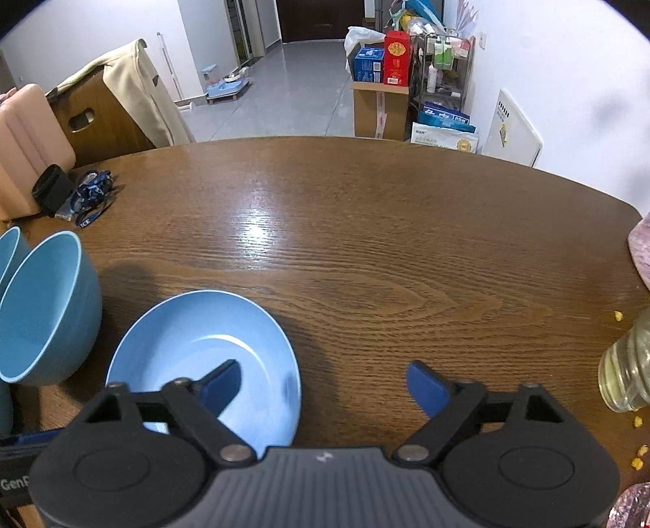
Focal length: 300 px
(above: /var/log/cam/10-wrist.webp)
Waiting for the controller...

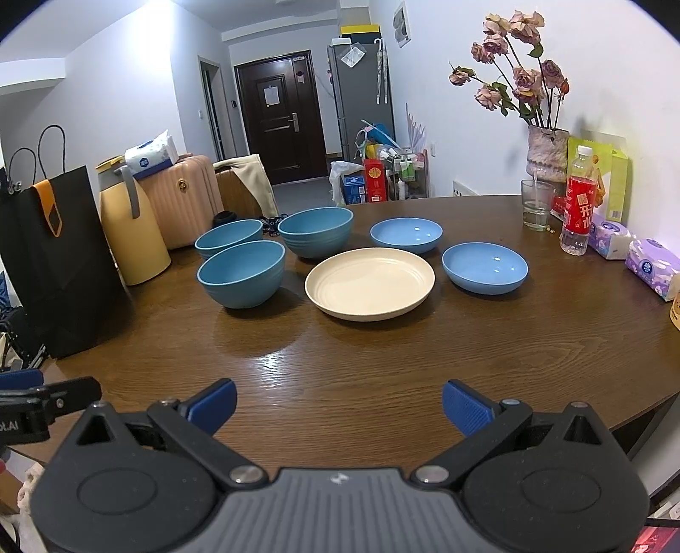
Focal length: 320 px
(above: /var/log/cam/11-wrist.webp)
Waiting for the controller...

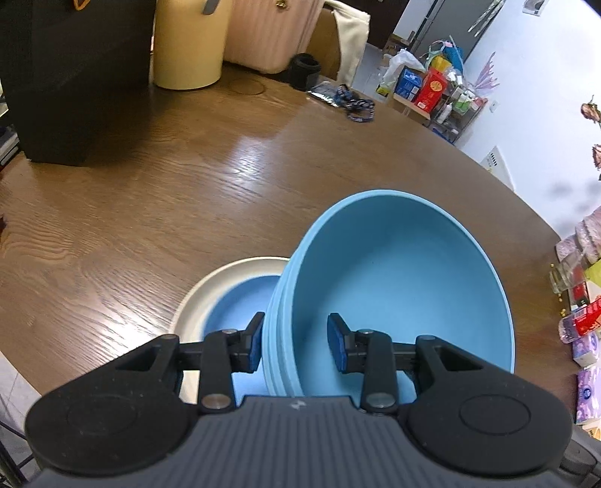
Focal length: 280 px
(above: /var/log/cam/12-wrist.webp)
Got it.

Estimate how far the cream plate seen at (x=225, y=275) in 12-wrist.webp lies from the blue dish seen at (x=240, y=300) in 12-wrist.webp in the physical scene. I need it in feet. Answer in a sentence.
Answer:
distance from the blue dish seen at (x=240, y=300) in 12-wrist.webp to the cream plate seen at (x=225, y=275) in 12-wrist.webp is roughly 0.1 ft
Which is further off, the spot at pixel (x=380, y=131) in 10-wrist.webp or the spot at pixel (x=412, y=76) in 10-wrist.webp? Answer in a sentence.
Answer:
Of the spot at pixel (x=380, y=131) in 10-wrist.webp and the spot at pixel (x=412, y=76) in 10-wrist.webp, the more distant from the viewpoint is the spot at pixel (x=380, y=131) in 10-wrist.webp.
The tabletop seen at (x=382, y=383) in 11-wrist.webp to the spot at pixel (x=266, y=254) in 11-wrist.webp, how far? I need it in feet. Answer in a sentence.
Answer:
A straight line from the tabletop seen at (x=382, y=383) in 11-wrist.webp to the spot at pixel (x=266, y=254) in 11-wrist.webp would be 1.0 ft long.
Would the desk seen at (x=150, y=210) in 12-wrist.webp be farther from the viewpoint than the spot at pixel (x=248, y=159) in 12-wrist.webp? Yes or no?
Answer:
No
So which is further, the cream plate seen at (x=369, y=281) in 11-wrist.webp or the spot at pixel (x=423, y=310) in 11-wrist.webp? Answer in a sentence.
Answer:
In terms of distance to the camera, between the cream plate seen at (x=369, y=281) in 11-wrist.webp and the spot at pixel (x=423, y=310) in 11-wrist.webp the larger belongs to the cream plate seen at (x=369, y=281) in 11-wrist.webp.
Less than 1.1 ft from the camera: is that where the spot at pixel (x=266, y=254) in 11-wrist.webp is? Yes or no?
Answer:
No
